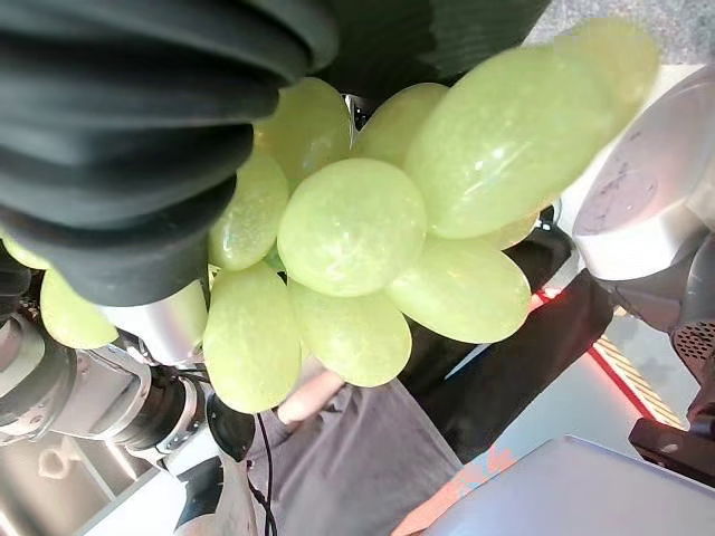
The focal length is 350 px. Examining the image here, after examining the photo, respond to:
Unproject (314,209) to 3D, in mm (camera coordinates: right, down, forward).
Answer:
(-5, -15, 71)

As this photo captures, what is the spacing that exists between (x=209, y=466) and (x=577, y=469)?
27.3 centimetres

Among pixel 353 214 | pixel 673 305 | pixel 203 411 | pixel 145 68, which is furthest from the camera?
pixel 203 411

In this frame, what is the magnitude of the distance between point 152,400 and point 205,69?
0.922 ft

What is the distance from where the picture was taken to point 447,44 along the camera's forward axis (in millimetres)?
79

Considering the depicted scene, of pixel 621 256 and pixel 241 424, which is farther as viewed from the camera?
pixel 241 424

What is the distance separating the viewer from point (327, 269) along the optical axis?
72mm

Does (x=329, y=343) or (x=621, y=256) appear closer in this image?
(x=329, y=343)

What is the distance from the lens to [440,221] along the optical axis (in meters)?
0.08

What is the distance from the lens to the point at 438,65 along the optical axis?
3.24 inches

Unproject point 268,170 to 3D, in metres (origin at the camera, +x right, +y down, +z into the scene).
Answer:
(-0.016, -0.025, 0.079)

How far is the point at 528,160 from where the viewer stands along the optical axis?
6.3 cm

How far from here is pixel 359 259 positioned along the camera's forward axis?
2.72 inches

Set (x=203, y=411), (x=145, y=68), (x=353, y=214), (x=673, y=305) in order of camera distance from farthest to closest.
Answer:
(x=203, y=411) → (x=673, y=305) → (x=353, y=214) → (x=145, y=68)

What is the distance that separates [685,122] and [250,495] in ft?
1.47

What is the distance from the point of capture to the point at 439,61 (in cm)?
8.2

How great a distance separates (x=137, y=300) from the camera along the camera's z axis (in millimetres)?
70

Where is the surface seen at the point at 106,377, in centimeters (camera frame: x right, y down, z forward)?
(-15.8, 6.3, 24.3)

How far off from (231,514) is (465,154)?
34.9 centimetres

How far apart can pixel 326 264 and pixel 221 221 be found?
2.5 cm

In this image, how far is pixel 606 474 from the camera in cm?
18.7

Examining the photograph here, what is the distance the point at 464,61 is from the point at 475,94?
0.03 metres

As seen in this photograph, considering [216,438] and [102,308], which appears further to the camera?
[216,438]
